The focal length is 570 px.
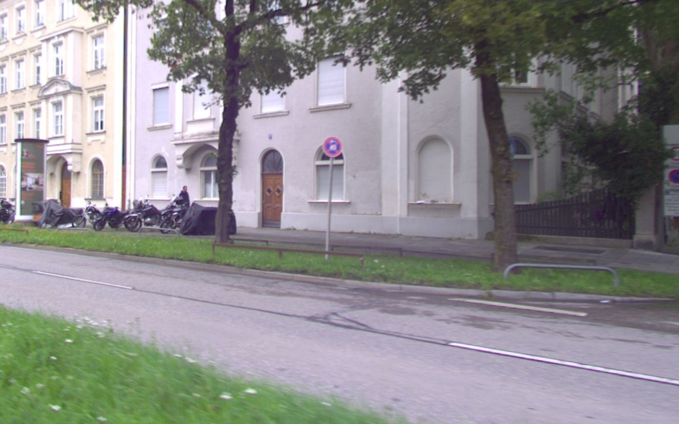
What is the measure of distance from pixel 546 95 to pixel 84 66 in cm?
2590

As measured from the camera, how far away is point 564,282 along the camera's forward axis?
1026 cm

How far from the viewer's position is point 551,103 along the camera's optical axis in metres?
18.0

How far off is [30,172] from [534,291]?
909 inches

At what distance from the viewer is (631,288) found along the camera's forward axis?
10097 mm

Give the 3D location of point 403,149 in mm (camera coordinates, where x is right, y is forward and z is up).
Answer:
(2195, 20676, 2147)

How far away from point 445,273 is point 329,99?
43.7ft

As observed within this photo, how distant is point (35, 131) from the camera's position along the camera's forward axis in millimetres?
35298

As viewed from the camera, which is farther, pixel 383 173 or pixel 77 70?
pixel 77 70

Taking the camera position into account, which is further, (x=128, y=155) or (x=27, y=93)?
(x=27, y=93)

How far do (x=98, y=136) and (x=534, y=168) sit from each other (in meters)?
23.2

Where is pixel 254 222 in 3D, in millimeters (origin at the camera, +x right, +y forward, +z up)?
(-3740, 24611, -475)

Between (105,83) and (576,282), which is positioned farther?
(105,83)

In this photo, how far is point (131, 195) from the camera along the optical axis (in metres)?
29.4

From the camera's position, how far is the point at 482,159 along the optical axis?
760 inches

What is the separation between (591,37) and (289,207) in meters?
14.7

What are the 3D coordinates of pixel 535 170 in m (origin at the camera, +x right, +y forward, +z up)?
(6.30, 19.84, 1.36)

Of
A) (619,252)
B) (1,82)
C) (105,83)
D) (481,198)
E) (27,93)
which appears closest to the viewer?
(619,252)

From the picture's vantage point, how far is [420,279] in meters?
10.2

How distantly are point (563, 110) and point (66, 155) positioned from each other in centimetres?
2678

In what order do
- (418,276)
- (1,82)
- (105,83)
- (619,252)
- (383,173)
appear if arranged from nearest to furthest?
(418,276) < (619,252) < (383,173) < (105,83) < (1,82)

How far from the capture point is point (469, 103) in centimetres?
1936

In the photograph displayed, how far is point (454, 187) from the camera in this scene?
64.7 feet
